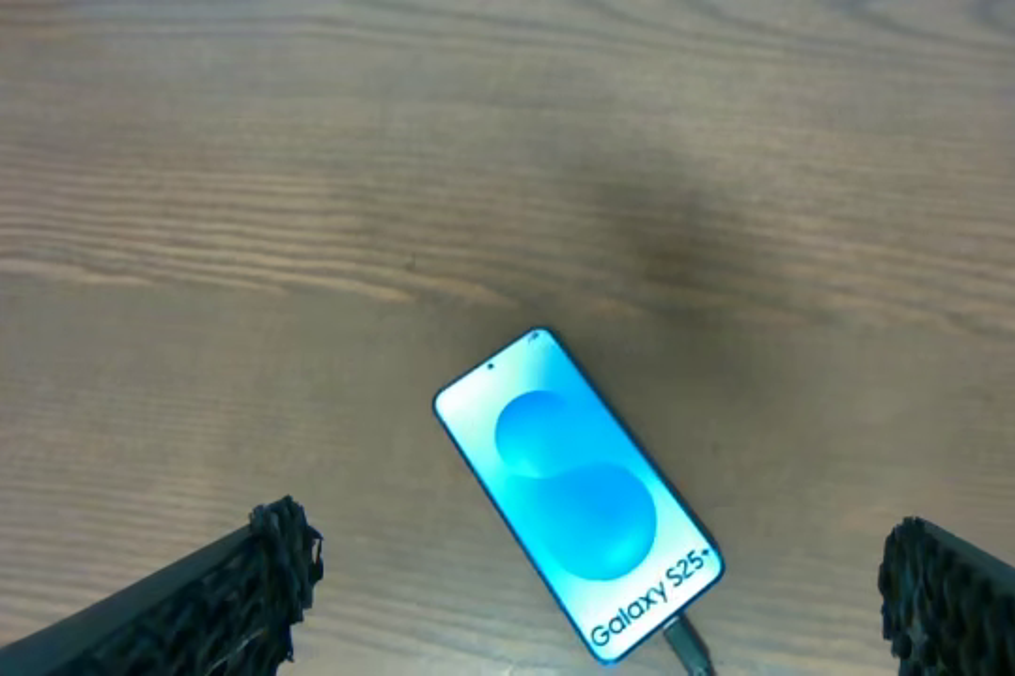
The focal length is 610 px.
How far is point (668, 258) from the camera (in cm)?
35.4
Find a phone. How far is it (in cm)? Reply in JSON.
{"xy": [617, 543], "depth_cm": 28.7}
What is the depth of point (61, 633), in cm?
6.1
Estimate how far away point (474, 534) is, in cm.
30.0
